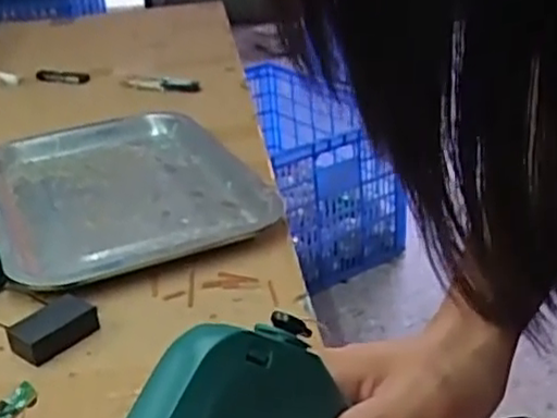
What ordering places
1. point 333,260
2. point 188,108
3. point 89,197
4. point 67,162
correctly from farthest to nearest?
1. point 333,260
2. point 188,108
3. point 67,162
4. point 89,197

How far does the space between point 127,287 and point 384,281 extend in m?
1.54

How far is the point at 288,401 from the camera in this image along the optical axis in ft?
0.78

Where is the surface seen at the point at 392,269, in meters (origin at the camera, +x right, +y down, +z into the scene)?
(0.310, 0.165, 2.036)

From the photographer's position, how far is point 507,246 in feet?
1.25

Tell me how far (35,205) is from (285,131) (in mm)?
1205

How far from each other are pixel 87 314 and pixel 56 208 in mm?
188

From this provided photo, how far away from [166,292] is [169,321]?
0.095 ft

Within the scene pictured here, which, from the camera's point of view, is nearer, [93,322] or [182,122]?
[93,322]

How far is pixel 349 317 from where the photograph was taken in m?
1.91

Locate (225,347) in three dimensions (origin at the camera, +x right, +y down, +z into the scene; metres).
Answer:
(-0.016, 0.042, 0.225)

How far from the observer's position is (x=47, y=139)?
786 millimetres

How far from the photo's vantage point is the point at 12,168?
746 mm

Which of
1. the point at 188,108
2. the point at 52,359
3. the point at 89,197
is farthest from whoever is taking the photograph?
the point at 188,108

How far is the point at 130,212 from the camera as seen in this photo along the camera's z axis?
2.076 feet

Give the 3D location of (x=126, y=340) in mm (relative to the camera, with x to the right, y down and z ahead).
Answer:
(-97, 84, 482)

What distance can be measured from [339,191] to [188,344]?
5.772 feet

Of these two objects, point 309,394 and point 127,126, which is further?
point 127,126

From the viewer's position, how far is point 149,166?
2.374 ft

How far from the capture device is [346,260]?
205.9 cm

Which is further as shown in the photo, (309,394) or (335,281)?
(335,281)

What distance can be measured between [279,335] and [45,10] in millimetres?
1559

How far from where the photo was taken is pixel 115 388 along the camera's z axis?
1.422 feet
